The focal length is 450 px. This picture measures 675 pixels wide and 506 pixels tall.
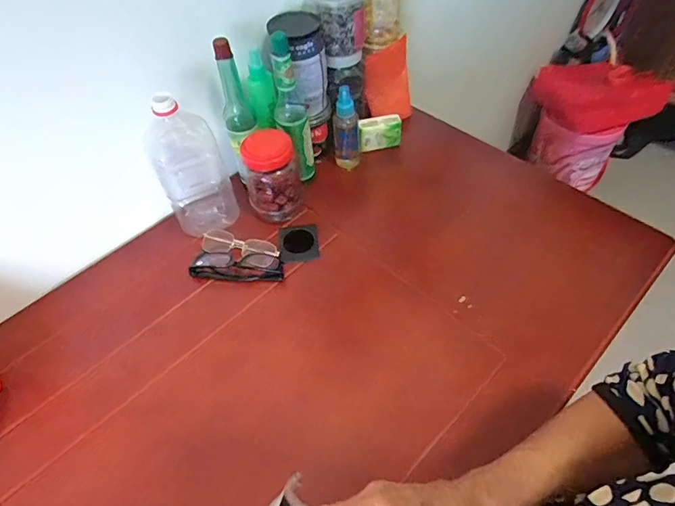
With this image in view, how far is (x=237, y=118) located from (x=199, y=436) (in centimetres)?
42.3

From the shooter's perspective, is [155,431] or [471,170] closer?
[155,431]

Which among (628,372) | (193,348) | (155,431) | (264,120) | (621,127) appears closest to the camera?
(628,372)

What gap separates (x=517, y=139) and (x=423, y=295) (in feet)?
3.808

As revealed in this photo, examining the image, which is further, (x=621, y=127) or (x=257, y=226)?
(x=621, y=127)

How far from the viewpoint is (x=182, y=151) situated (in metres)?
0.627

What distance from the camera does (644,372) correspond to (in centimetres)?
34.9

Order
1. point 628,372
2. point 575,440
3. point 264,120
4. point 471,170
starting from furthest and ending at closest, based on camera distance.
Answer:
point 471,170 → point 264,120 → point 628,372 → point 575,440

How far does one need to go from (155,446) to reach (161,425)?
0.075 feet

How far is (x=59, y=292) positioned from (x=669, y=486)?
2.273 feet

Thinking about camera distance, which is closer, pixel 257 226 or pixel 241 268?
pixel 241 268

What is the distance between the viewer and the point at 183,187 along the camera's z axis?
24.24 inches

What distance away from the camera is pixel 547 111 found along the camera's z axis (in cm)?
141.3

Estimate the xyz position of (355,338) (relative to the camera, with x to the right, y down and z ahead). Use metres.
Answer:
(0.024, 0.115, 0.603)

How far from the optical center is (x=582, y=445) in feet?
1.073

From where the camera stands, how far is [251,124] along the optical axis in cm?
65.2

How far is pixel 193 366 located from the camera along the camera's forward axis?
570 millimetres

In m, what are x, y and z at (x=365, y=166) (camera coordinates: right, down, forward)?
(0.049, -0.152, 0.787)

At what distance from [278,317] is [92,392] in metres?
0.245

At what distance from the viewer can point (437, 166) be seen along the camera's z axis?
2.665 feet

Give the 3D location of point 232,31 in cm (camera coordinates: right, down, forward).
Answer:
(-14.3, -30.1, 61.2)

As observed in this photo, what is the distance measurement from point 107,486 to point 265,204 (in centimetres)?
39.5

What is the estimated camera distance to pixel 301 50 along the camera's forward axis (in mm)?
622
